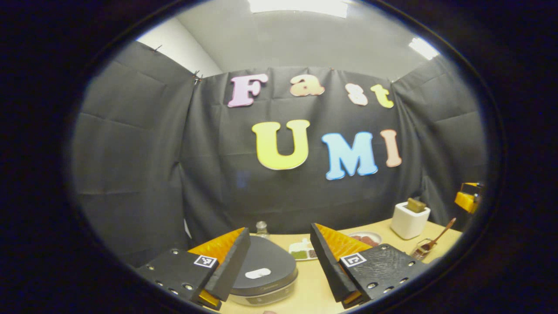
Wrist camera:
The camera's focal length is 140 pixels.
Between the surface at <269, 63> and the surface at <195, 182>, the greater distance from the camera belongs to the surface at <269, 63>.
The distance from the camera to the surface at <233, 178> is 881 mm.
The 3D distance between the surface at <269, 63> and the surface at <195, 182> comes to 2665 mm.
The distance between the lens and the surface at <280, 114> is 962 mm.
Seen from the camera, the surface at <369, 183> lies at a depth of 861 mm.
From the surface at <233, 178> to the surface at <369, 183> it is 974 mm.
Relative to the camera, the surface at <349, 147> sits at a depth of 890 mm.
